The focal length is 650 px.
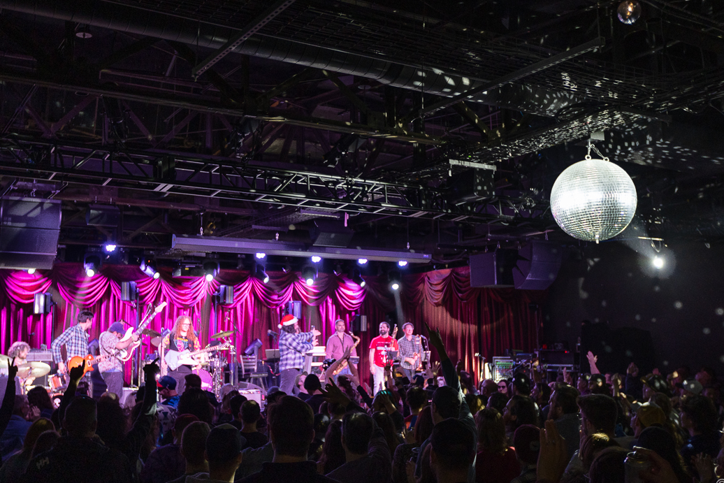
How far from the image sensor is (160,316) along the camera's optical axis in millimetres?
15626

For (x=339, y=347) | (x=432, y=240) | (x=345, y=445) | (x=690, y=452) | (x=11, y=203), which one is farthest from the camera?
(x=432, y=240)

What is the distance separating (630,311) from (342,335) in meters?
6.48

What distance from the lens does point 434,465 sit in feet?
6.67

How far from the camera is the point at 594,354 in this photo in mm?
14738

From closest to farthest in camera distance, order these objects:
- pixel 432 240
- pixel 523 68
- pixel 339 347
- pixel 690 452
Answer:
1. pixel 690 452
2. pixel 523 68
3. pixel 339 347
4. pixel 432 240

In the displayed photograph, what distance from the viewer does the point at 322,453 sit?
3.43 m

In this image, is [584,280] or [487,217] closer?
[487,217]

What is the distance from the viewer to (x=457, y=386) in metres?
3.52

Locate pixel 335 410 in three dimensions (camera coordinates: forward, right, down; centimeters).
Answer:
(414, -17, 108)

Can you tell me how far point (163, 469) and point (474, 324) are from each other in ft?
49.7

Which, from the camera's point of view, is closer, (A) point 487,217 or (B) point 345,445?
(B) point 345,445

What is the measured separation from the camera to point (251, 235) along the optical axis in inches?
560

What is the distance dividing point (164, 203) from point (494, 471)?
9.82m

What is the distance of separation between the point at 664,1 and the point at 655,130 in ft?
12.0

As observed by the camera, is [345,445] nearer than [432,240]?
Yes

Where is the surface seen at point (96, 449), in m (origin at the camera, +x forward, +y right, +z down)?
(2.62, -1.09, 0.85)

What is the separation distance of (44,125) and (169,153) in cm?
151

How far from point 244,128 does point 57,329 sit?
9.04 m

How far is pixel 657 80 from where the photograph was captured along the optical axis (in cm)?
562

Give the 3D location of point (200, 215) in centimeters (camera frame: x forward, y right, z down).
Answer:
(1240, -312, -50)

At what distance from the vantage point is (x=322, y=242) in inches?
550

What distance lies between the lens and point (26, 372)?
11000 mm
